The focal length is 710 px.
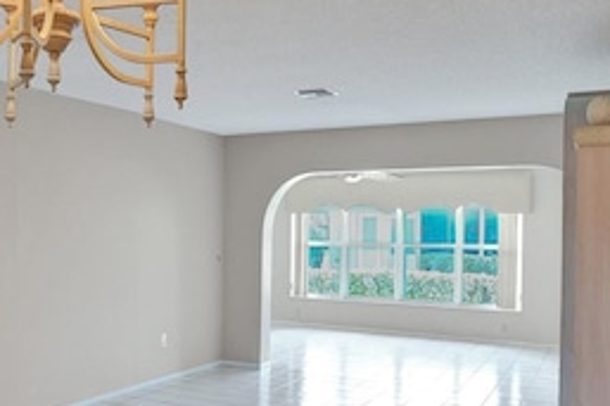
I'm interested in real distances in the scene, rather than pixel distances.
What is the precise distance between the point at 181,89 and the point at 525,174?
909cm

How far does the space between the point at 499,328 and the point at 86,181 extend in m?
6.77

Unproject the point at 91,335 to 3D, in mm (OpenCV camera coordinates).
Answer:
(-1760, 1097, 5558)

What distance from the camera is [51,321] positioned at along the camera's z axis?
5.10m

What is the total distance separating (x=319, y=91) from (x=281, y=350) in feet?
15.0

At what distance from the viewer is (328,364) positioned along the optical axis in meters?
8.09

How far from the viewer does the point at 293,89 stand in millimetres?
5147

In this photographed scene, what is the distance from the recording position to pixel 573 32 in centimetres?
399

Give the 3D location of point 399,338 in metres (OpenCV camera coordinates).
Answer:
(1.25, 1.95, 10.60)

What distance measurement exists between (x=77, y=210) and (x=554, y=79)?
3.46 meters

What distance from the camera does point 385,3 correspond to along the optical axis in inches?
132

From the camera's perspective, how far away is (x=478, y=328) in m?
10.5

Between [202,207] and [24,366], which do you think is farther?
[202,207]

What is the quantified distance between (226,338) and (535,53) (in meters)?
4.54

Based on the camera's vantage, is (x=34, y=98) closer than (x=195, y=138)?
Yes

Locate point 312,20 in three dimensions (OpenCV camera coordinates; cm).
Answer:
(0, -87, 353)

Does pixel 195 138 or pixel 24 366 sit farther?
pixel 195 138

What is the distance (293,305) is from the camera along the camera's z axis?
1167 centimetres

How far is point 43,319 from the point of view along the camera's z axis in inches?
198

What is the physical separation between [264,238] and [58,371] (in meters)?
2.99

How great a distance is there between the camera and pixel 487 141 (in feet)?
22.0
